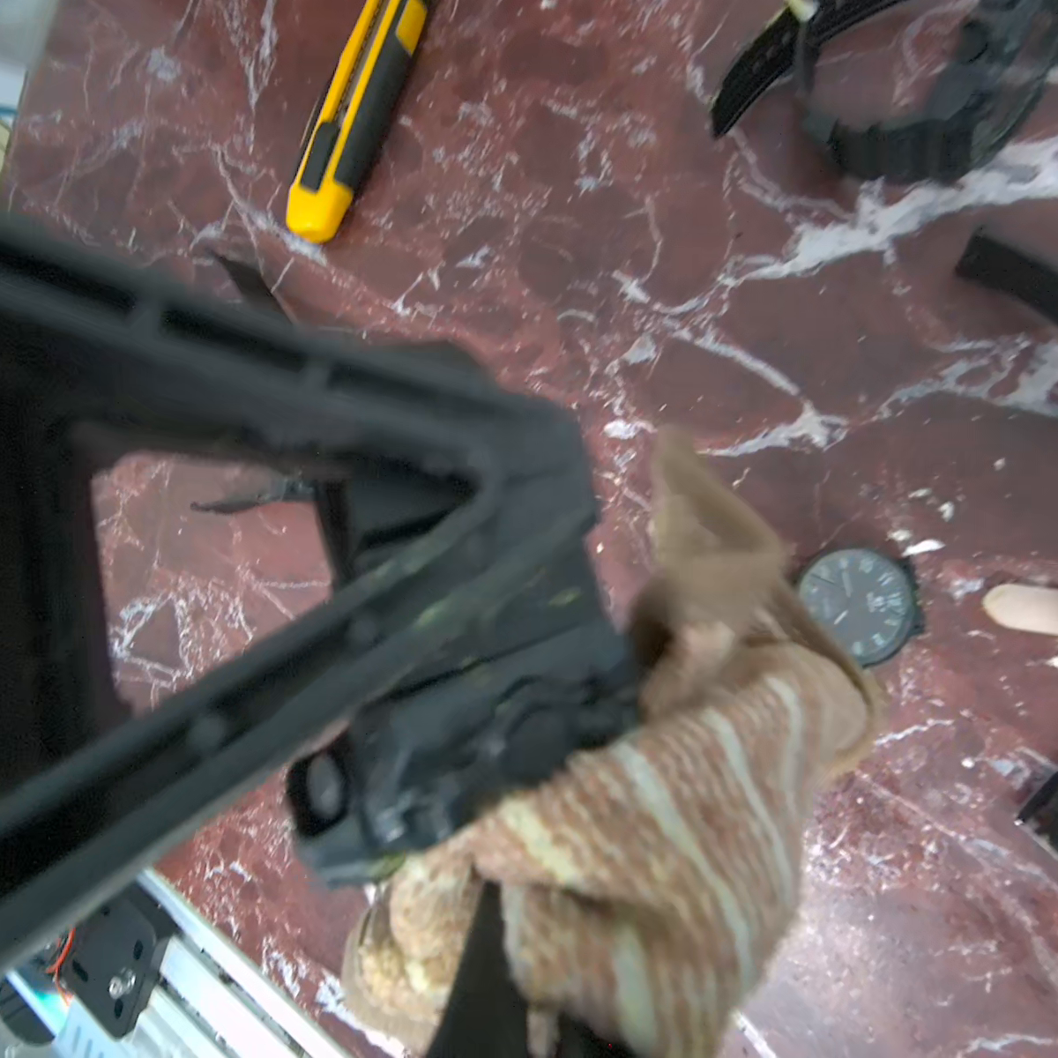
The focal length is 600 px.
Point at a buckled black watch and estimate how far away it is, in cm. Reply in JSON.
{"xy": [1013, 38], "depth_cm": 16.7}
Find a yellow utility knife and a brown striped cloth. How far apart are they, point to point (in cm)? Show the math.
Yellow utility knife: pixel (354, 112), depth ≈ 28.8 cm
Brown striped cloth: pixel (601, 909), depth ≈ 6.5 cm
Gap across the image ≈ 24.4 cm
Depth gap = 28.8 − 6.5 = 22.3 cm
Distance = √(gap across the image² + depth gap²) = √(24.4² + 22.3²) = 33.1 cm
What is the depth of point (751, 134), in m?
0.238
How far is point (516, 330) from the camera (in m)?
0.272
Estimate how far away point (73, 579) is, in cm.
6.6
